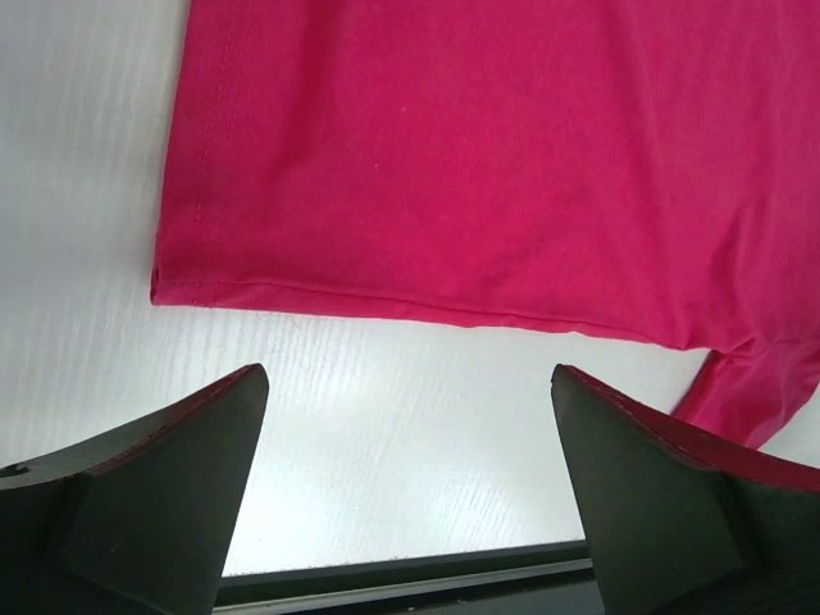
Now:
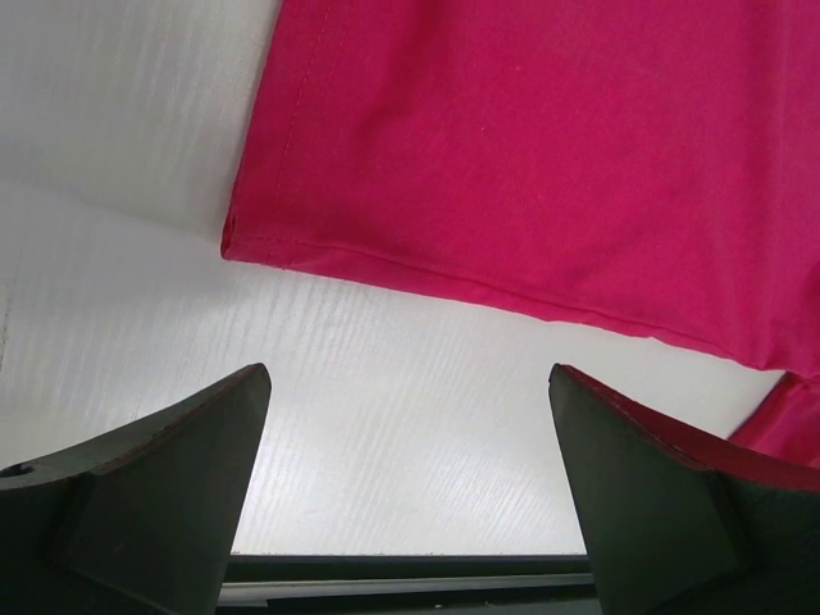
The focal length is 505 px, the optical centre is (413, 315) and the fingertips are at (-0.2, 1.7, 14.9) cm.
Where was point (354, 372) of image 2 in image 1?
[295, 393]
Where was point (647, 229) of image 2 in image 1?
[550, 235]
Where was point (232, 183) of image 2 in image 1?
[152, 239]
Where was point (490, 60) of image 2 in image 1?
[375, 105]
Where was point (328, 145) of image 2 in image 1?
[238, 195]
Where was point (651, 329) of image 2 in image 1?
[571, 324]
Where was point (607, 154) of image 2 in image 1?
[500, 173]
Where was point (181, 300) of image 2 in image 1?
[120, 347]
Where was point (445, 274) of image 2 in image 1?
[365, 296]
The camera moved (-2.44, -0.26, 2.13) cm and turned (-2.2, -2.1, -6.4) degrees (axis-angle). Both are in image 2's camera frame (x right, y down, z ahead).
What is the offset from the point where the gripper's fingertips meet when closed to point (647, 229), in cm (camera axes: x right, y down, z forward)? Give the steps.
In image 1: (550, 235)
Lens distortion: small
With the camera's turn undone = (550, 235) rotated by (2.2, 2.1, 6.4) degrees = (580, 231)
Parallax in x = 580 - 647 = -67 px
Pixels from centre = 580 - 413 = 167 px
Depth = (focal length × move right - pixels from centre × move ahead) / parallax = (505 × (-2.44) - 167 × 2.13) / (-67) = (-1232.2 - 355.71) / (-67) = -1587.91 / (-67) = 23.7 cm
Right of the camera = (x - centre x) × depth / focal length = (647 - 413) × 23.7 / 505 = 11.0 cm
Down from the camera = (y - centre y) × depth / focal length = (229 - 315) × 23.7 / 505 = -4.0 cm
From the fingertips = (right, down, depth) - fingertips = (11.0, -4.0, 23.7) - (-0.2, 1.7, 14.9) = (11.2, -5.7, 8.8) cm
Between the fingers? no
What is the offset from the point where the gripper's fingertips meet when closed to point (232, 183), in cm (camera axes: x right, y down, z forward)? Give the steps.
In image 1: (152, 239)
Lens distortion: small
With the camera's turn undone = (152, 239) rotated by (2.2, 2.1, 6.4) degrees = (184, 193)
Parallax in x = 184 - 232 = -48 px
Pixels from centre = 184 - 413 = -229 px
Depth = (focal length × move right - pixels from centre × move ahead) / parallax = (505 × (-2.44) - (-229) × 2.13) / (-48) = (-1232.2 - (-487.77)) / (-48) = -744.43 / (-48) = 15.5 cm
Right of the camera = (x - centre x) × depth / focal length = (232 - 413) × 15.5 / 505 = -5.6 cm
Down from the camera = (y - centre y) × depth / focal length = (183 - 315) × 15.5 / 505 = -4.1 cm
From the fingertips = (right, down, depth) - fingertips = (-5.6, -4.1, 15.5) - (-0.2, 1.7, 14.9) = (-5.4, -5.8, 0.6) cm
Between the fingers? no
